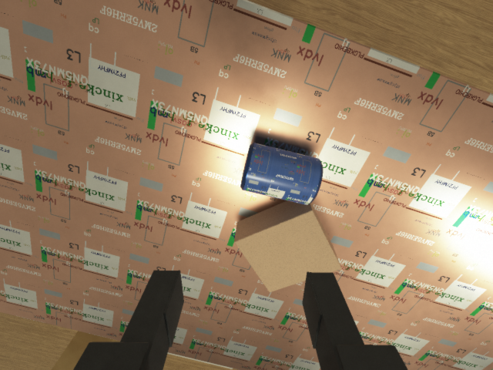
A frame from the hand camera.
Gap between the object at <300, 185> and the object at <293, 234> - 0.007 m
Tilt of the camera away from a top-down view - 27°
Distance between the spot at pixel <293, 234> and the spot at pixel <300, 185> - 0.098 m
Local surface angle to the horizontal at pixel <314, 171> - 47°
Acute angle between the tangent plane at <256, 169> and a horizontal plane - 21°
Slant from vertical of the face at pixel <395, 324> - 90°
